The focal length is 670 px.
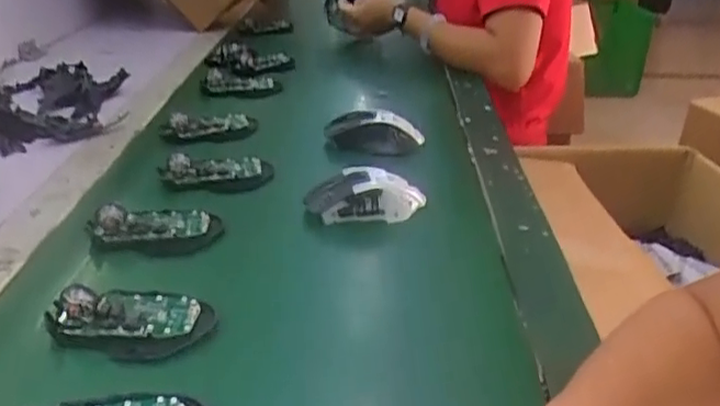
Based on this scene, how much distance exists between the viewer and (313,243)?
0.624m

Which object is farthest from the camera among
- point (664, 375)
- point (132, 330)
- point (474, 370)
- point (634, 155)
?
point (634, 155)

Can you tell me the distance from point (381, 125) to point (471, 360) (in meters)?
0.281

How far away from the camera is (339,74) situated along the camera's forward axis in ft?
3.787

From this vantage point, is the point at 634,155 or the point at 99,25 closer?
the point at 634,155

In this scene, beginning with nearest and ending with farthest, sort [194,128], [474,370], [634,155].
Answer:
[474,370]
[194,128]
[634,155]

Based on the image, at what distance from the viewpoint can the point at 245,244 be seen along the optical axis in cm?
61.6

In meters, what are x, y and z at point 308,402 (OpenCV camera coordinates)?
(-0.055, 0.213, 0.719)

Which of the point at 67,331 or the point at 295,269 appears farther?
the point at 295,269

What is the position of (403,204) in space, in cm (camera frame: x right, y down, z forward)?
(4.1, 0.2, 63.0)

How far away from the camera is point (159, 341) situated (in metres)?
0.471

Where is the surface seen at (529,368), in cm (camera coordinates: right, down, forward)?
(19.0, 18.5, 75.3)

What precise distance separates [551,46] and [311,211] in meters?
0.617

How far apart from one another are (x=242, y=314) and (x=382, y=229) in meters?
0.160

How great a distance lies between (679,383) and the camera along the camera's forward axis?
336mm

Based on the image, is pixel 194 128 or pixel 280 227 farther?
pixel 194 128

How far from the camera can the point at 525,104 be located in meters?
1.173

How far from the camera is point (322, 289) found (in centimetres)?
64.1

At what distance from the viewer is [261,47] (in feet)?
3.788

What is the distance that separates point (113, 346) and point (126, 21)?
1058mm

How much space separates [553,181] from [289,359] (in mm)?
526

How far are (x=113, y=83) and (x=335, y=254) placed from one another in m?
0.562

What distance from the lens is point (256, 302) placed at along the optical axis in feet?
2.114
